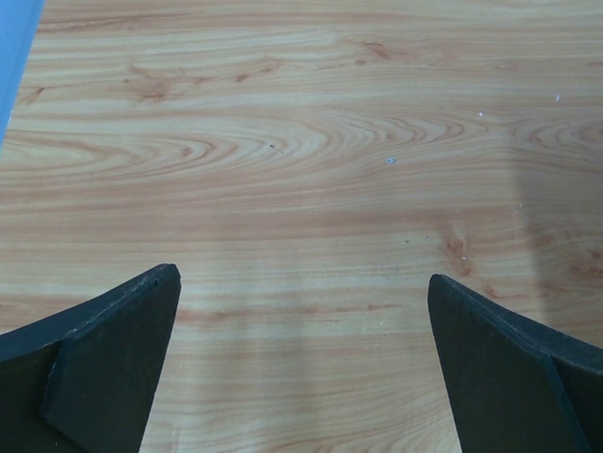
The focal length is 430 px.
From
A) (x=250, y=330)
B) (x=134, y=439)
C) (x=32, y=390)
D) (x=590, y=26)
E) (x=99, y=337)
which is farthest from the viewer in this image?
(x=590, y=26)

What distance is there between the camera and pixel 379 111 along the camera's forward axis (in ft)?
1.07

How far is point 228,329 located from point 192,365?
0.095 ft

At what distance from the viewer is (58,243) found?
0.938 ft

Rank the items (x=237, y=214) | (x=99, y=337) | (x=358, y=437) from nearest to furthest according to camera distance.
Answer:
(x=99, y=337) < (x=358, y=437) < (x=237, y=214)

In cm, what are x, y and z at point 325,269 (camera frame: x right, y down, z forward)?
(1.5, 2.8, 27.6)

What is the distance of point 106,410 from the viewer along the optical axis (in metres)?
0.10

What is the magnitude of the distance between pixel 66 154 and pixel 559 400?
1.101ft

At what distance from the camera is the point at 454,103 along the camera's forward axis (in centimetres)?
32.8

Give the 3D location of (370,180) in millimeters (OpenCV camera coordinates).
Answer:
(48, -32, 302)

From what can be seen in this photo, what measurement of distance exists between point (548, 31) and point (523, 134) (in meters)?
0.11

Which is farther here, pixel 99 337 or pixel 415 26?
pixel 415 26

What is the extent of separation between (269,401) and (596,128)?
0.997 ft

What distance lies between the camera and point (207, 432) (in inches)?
9.38

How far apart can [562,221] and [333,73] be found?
0.654ft

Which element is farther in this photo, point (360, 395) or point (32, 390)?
point (360, 395)

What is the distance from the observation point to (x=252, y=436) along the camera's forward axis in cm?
23.7

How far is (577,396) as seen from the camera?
0.220 ft

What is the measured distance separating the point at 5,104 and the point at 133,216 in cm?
15.4

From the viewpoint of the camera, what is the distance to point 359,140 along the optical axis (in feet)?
1.04

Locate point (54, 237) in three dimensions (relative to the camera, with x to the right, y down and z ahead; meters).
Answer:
(-0.166, 0.008, 0.288)

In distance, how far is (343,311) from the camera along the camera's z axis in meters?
0.27

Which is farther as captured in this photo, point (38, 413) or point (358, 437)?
point (358, 437)
